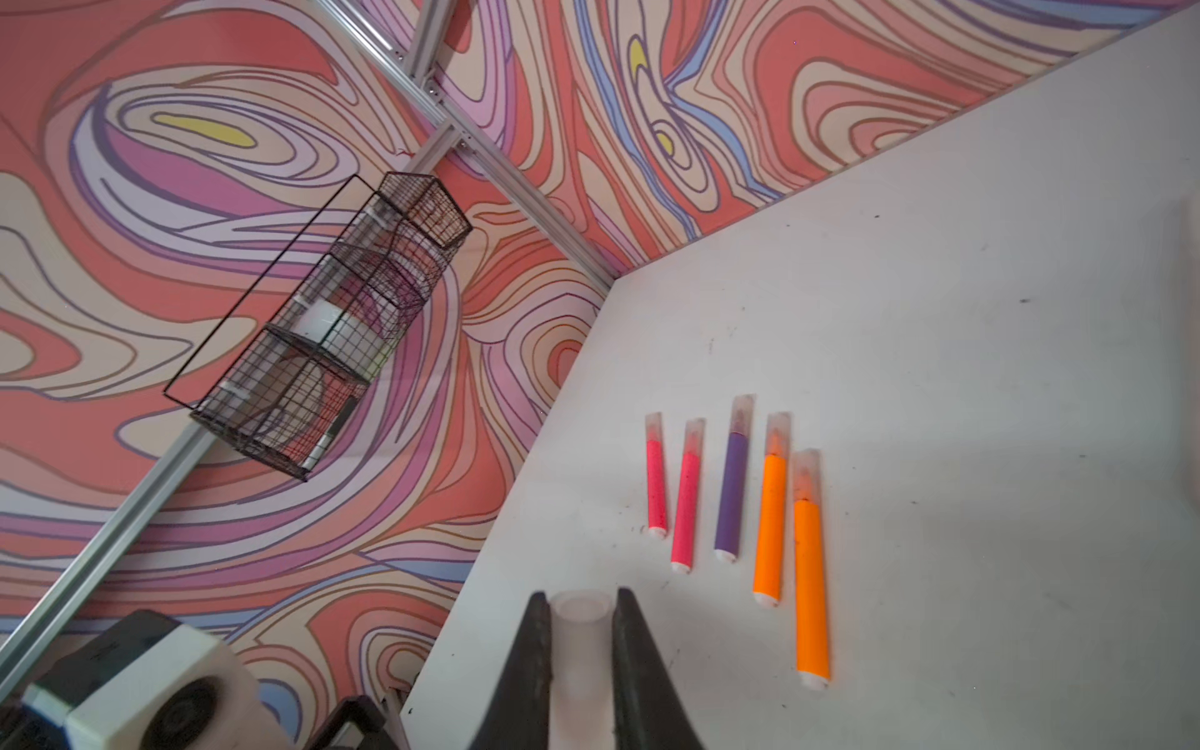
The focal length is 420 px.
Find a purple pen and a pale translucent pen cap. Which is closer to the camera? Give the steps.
Purple pen: at (727, 542), depth ≈ 30.5 cm
Pale translucent pen cap: at (781, 420), depth ≈ 33.7 cm
Comparison: 30.5 < 33.7
Closer to the camera: purple pen
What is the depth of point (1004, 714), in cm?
17.6
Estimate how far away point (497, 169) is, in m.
0.73
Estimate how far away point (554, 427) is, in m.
0.65
